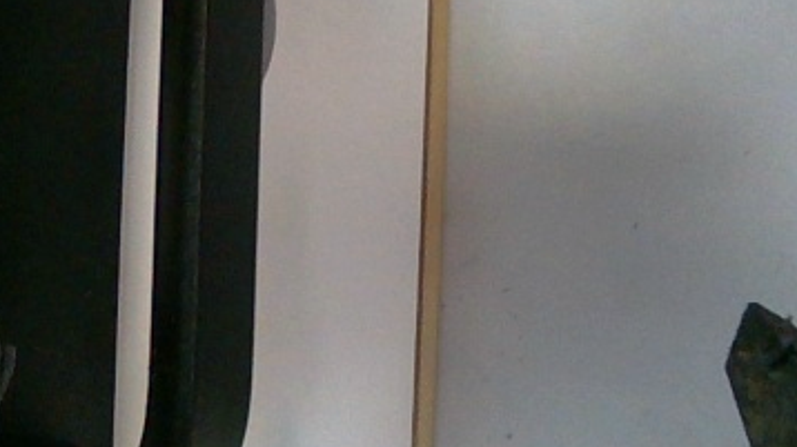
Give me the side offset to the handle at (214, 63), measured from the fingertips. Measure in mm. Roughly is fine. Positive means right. -15
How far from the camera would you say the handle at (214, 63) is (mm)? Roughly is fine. 100
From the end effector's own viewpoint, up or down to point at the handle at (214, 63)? up
